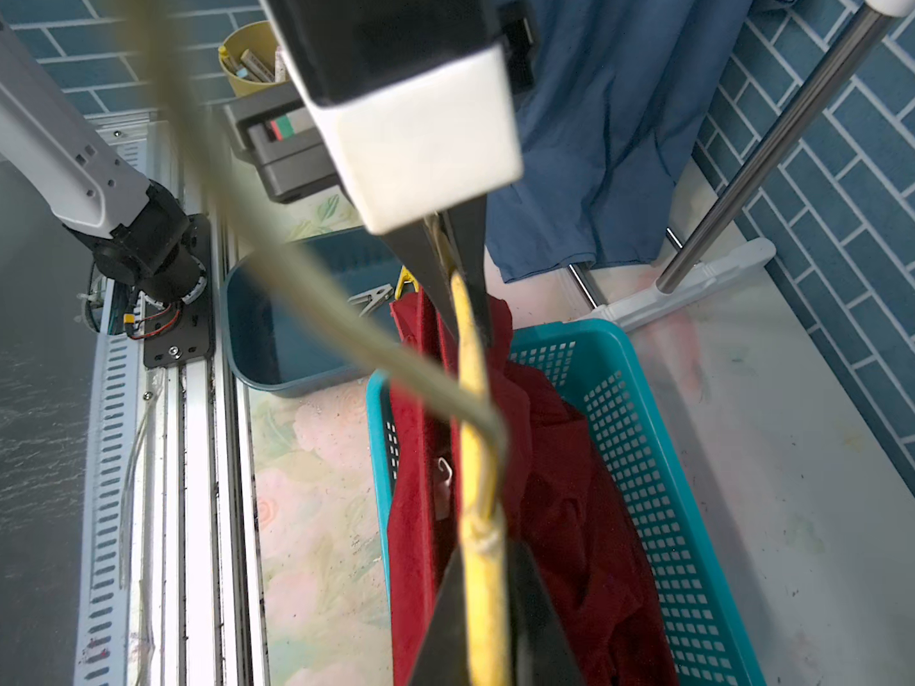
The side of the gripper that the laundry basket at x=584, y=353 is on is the right.
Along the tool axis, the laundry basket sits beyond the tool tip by 33.4 cm.
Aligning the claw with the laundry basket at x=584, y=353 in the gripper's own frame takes 10.6 cm to the right and 15.2 cm down.
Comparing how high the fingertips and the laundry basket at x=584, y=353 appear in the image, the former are lower.
